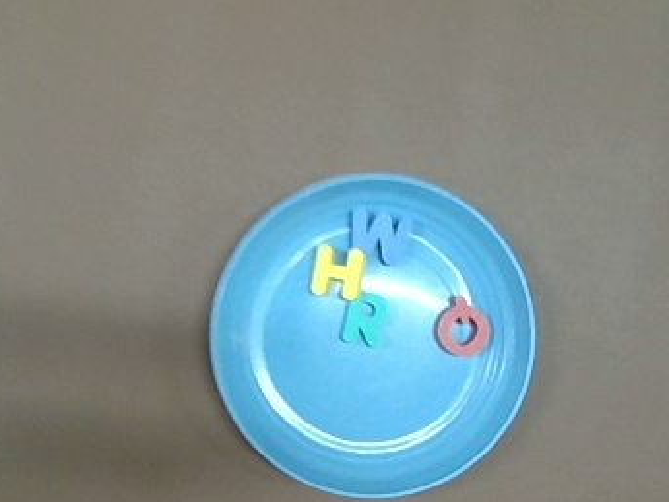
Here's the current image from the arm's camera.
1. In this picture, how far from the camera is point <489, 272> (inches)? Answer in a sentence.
Seen from the camera, point <489, 272> lies at a depth of 18.7in.
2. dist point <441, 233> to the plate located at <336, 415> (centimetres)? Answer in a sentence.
Taking depth into account, point <441, 233> and the plate located at <336, 415> are 13.2cm apart.
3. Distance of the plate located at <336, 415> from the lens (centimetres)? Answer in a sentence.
Seen from the camera, the plate located at <336, 415> lies at a depth of 46.7cm.
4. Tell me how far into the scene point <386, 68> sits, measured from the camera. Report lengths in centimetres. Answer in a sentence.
Relative to the camera, point <386, 68> sits at a depth of 48.7cm.
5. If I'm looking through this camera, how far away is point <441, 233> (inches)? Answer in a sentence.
Along the camera's viewing axis, point <441, 233> is 18.8in out.
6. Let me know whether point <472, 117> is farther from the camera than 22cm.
Yes.
